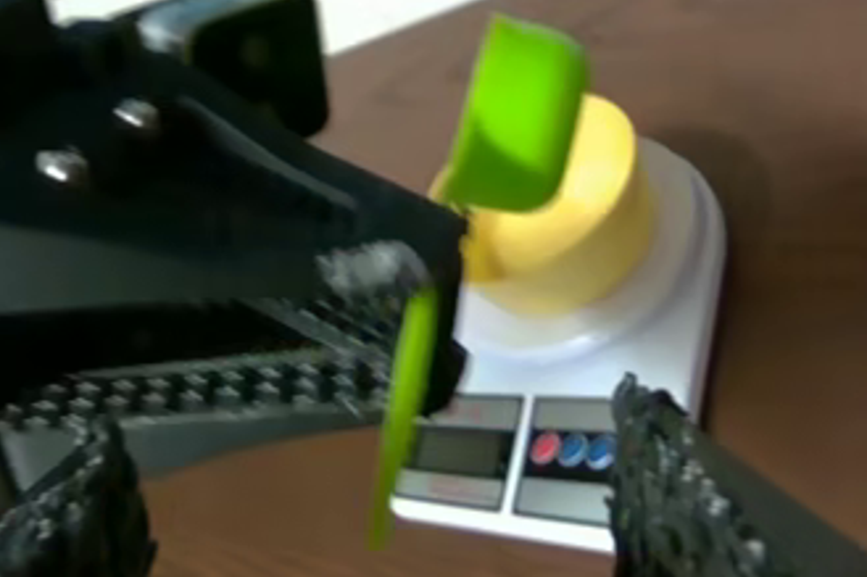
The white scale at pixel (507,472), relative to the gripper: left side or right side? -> right
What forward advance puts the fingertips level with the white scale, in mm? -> 232 millimetres
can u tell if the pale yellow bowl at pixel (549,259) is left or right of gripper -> right
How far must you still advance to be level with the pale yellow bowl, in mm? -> 256 millimetres
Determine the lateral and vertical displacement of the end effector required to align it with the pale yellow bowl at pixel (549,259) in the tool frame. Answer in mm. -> right: 88 millimetres; down: 118 millimetres
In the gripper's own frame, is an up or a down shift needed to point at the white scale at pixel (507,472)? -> down
